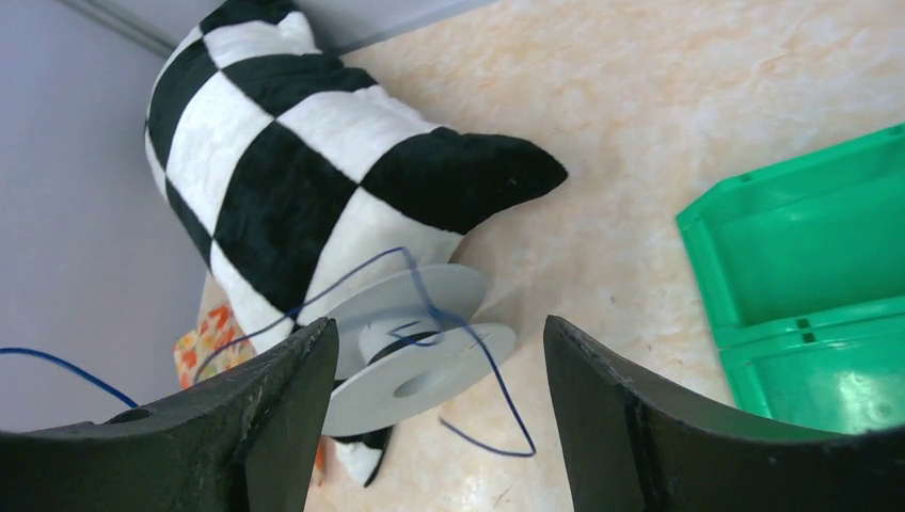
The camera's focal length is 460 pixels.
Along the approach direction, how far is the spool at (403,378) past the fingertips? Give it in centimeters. Close to 9.8 cm.
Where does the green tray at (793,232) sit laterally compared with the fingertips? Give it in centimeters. 29.3 cm to the right to line up with the green tray at (793,232).
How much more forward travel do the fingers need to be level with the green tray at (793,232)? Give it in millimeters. About 186 mm, forward only.
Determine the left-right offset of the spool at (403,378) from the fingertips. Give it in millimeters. That's 38 mm to the left.
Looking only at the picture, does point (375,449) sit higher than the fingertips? No.
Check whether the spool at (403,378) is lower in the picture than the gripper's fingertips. Yes.
